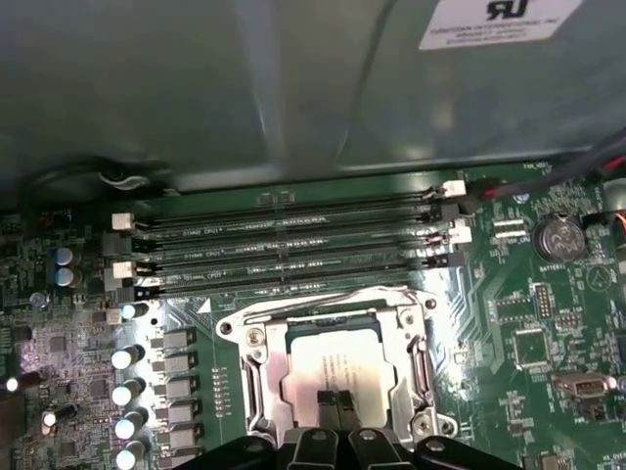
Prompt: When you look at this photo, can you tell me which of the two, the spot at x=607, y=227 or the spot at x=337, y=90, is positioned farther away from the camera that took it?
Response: The spot at x=607, y=227

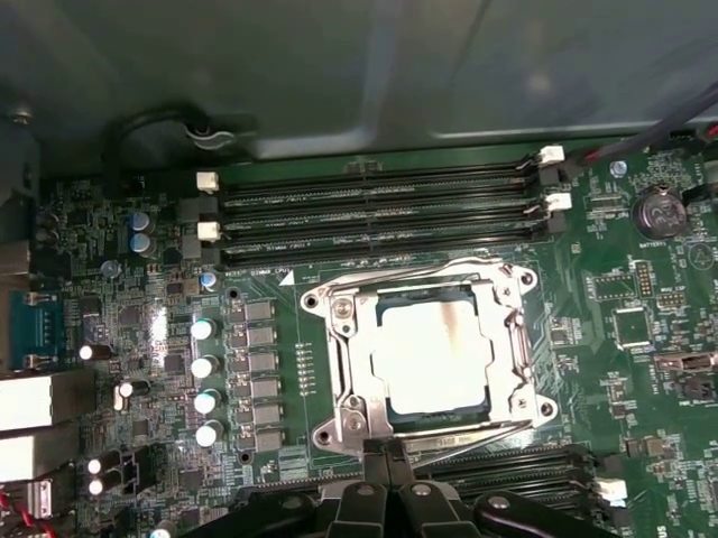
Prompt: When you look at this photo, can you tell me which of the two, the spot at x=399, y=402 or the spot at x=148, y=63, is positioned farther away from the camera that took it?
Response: The spot at x=399, y=402

